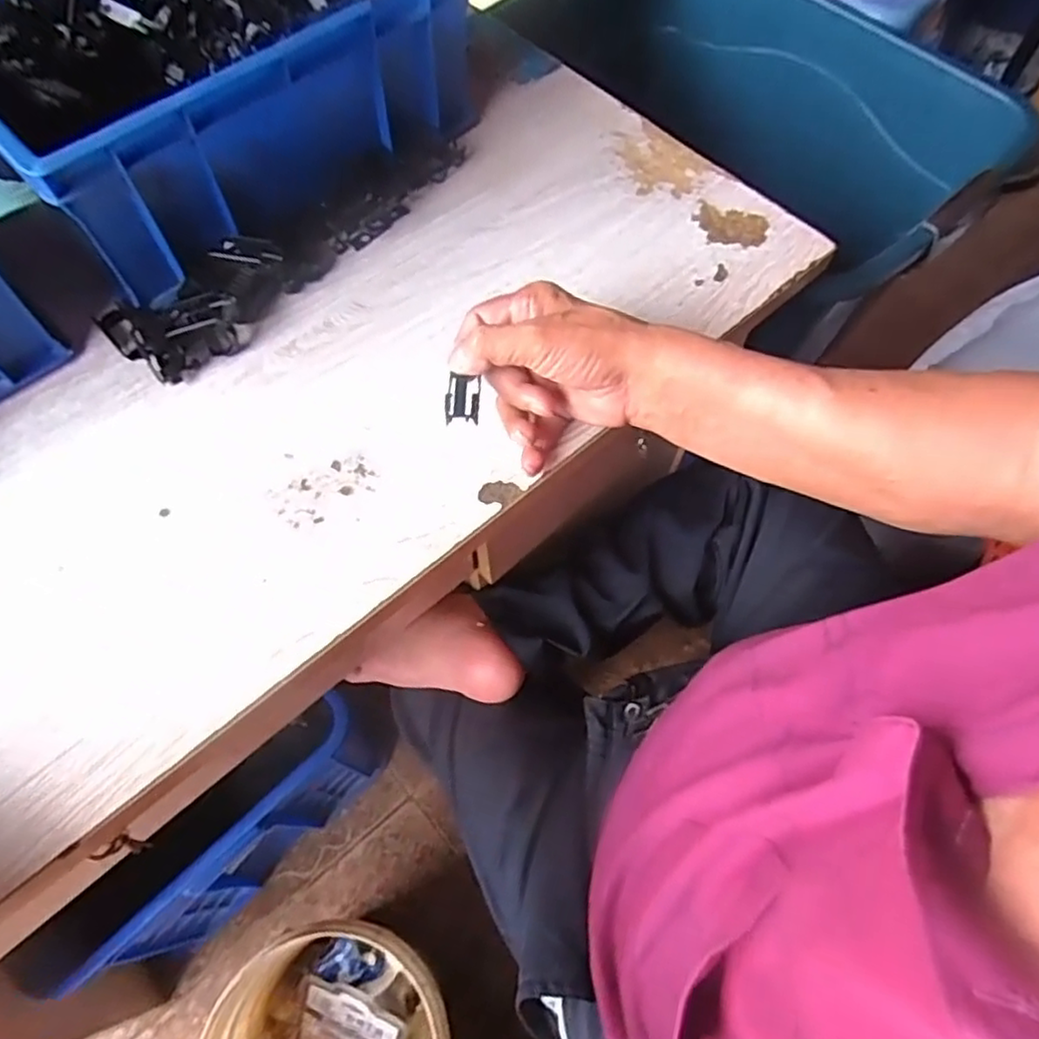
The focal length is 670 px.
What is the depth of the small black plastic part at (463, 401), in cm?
40.8
